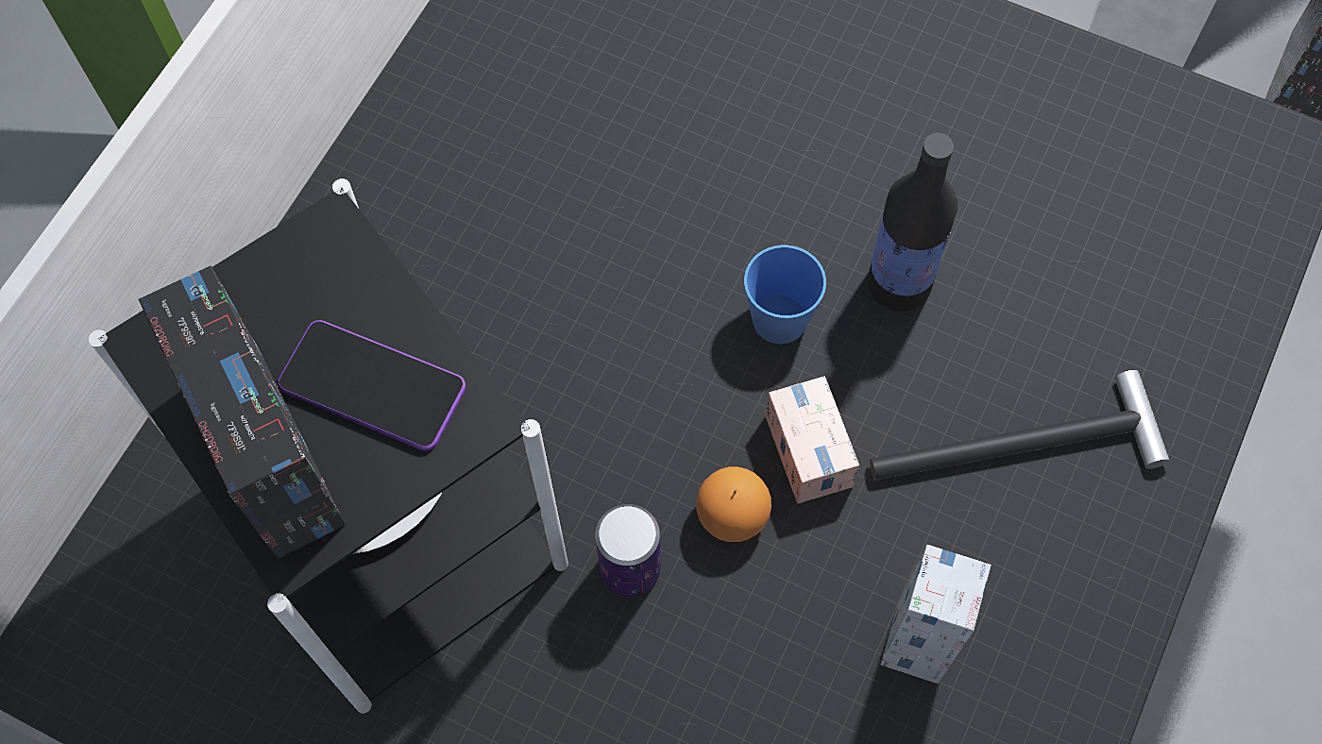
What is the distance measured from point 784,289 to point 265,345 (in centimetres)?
66.8

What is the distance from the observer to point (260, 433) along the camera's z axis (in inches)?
47.03

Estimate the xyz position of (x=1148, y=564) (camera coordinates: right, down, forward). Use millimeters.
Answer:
(532, 209, 1726)

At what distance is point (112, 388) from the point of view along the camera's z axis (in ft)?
5.594

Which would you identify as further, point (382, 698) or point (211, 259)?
point (211, 259)

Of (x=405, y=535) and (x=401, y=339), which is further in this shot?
(x=405, y=535)

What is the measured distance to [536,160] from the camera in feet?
6.361

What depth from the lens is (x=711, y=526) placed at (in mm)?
1693

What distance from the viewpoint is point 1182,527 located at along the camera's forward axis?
1742mm

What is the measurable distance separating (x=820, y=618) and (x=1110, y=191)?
0.647 m

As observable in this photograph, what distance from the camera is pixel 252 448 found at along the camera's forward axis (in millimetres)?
1190

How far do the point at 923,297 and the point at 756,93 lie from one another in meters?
0.349

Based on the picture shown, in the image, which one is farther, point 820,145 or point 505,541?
point 820,145

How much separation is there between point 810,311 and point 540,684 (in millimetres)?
500

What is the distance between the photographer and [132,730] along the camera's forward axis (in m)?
1.661

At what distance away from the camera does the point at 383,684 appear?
167.2 centimetres

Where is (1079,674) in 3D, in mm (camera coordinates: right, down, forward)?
(444, 321, 1677)
